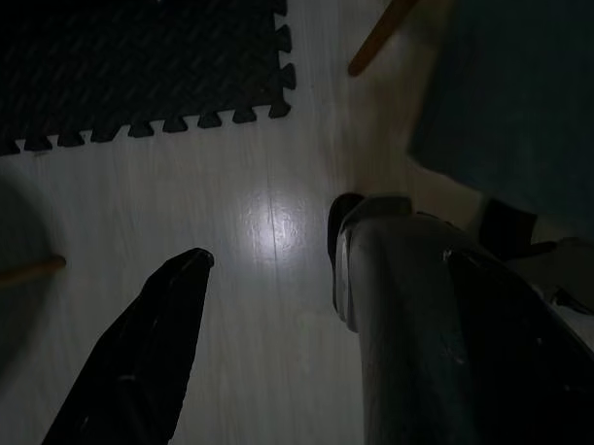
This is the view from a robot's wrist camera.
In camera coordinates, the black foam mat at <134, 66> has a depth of 57.0 centimetres.
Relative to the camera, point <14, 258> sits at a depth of 63.1 centimetres.
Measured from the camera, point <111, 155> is 60.0 centimetres away.
